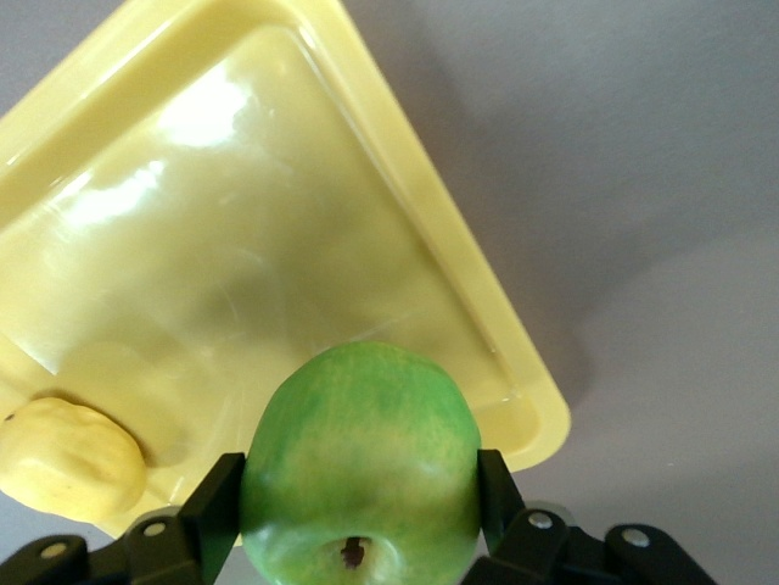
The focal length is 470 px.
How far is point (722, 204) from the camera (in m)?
0.195
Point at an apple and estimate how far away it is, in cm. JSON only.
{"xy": [362, 468], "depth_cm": 11.9}
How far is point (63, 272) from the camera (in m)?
0.243
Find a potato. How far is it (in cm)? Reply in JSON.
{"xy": [67, 461], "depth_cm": 26.7}
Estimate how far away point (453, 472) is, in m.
0.128
